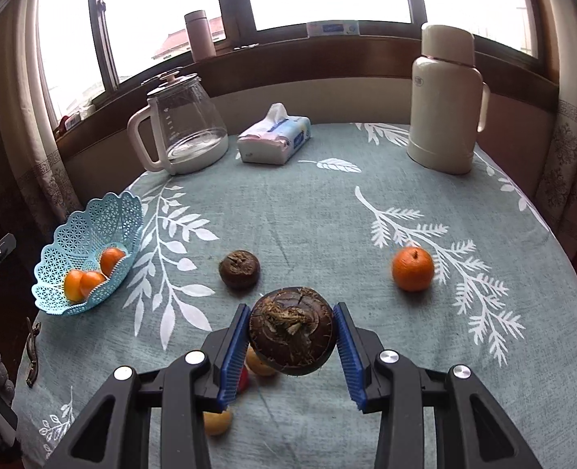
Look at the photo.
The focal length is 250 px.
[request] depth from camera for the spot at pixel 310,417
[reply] Somewhere near 138 mm.
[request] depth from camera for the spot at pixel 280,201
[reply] Somewhere near 326 mm.
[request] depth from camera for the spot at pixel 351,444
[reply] Somewhere near 116 mm.
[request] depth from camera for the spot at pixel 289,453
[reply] Somewhere near 117 mm.
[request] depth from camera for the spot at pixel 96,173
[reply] Somewhere near 758 mm.
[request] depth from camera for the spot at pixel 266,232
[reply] Somewhere near 289 mm.
